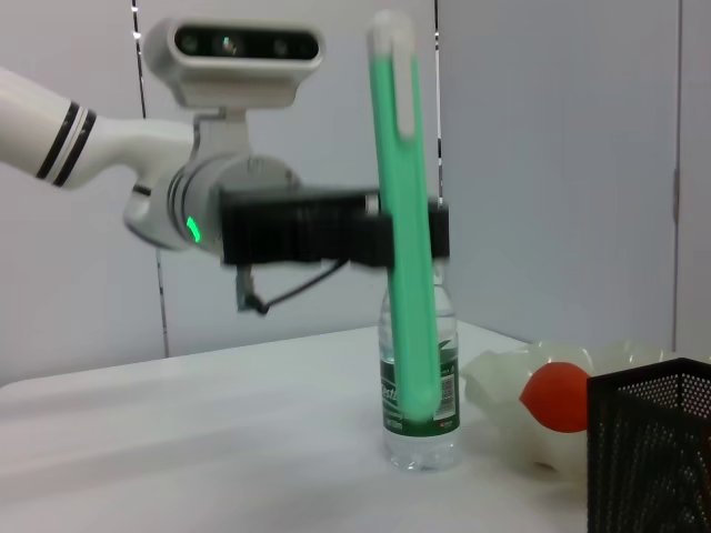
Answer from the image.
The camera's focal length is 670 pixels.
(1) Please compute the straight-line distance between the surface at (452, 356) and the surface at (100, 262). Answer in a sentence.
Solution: In the real scene, the surface at (452, 356) and the surface at (100, 262) are separated by 20.9 inches, point to point.
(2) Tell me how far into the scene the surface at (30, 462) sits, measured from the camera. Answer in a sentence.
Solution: The depth at the surface at (30, 462) is 22.0 inches.
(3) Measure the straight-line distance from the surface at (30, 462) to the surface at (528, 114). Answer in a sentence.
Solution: The distance separating the surface at (30, 462) and the surface at (528, 114) is roughly 25.1 inches.
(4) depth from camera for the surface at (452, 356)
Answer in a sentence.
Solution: The distance from the camera to the surface at (452, 356) is 19.7 inches.
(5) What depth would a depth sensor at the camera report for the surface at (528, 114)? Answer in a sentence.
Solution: The surface at (528, 114) is at a depth of 32.0 inches.
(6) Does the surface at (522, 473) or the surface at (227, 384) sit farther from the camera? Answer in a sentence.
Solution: Between the surface at (522, 473) and the surface at (227, 384), the one lying at greater depth is the surface at (227, 384).
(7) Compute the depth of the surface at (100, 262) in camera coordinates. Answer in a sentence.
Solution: Along the camera's viewing axis, the surface at (100, 262) is 33.4 inches out.
